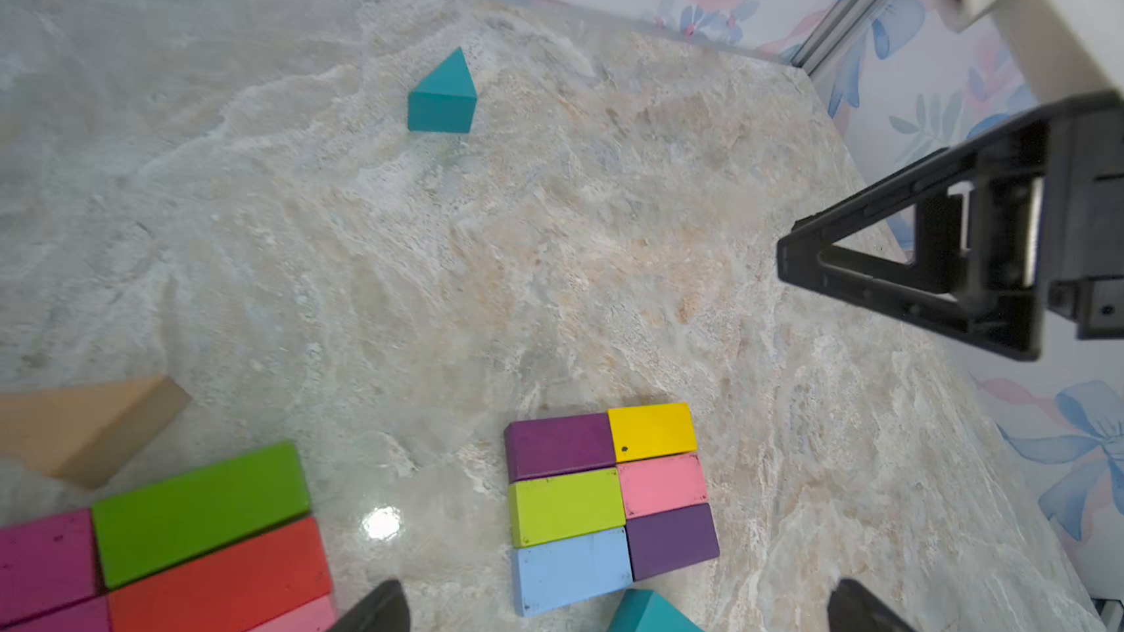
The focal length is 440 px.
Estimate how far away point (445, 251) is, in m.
0.269
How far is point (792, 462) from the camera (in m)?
0.338
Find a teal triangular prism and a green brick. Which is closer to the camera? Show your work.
Teal triangular prism: at (449, 81), depth ≈ 27.9 cm
Green brick: at (194, 513), depth ≈ 16.8 cm
Compare the depths: 16.8 < 27.9
Closer to the camera: green brick
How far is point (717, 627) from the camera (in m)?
0.265
